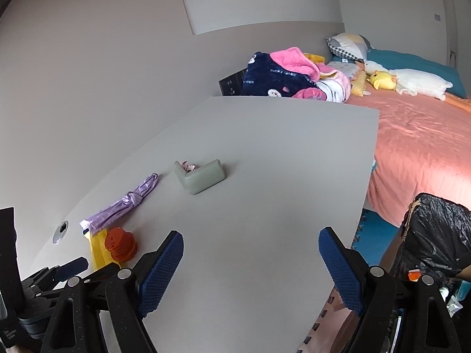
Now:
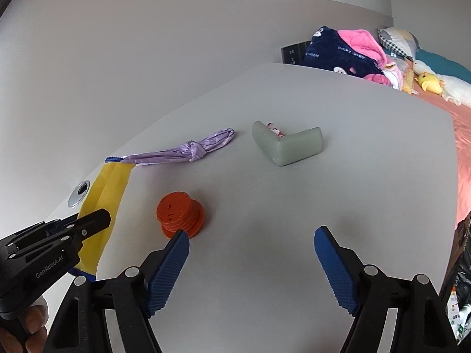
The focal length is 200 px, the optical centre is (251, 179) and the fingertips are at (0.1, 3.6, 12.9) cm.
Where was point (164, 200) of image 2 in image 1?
[109, 234]
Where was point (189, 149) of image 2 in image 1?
[129, 199]
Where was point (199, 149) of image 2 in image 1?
[137, 197]
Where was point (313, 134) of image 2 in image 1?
[212, 166]
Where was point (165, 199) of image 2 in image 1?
[109, 234]
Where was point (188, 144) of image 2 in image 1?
[127, 195]
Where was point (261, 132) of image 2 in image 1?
[178, 171]
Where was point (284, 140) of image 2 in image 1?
[190, 174]
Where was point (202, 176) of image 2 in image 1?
[139, 215]
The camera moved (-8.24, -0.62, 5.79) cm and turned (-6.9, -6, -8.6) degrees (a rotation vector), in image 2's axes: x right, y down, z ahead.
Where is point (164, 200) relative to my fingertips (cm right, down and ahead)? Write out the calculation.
Match in image 1: (109, 234)
Lens distortion: too large to triangulate
Depth by eye ≈ 16.8 cm
Right of the camera ≈ -7.8 cm
Down from the camera ≈ 1.9 cm
From the fingertips = (right, down, depth) - fingertips = (-7.8, 1.9, 16.8) - (0.1, 3.6, 12.9) = (-7.9, -1.7, 3.9) cm
Between the fingers? no
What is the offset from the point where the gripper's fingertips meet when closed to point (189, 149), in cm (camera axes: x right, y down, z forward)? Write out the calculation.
Match in image 1: (129, 199)
Lens distortion: too large to triangulate
Depth by eye ≈ 23.6 cm
Right of the camera ≈ -7.6 cm
Down from the camera ≈ -3.8 cm
From the fingertips = (right, down, depth) - fingertips = (-7.6, -3.8, 23.6) - (0.1, 3.6, 12.9) = (-7.7, -7.4, 10.7) cm
Between the fingers? no
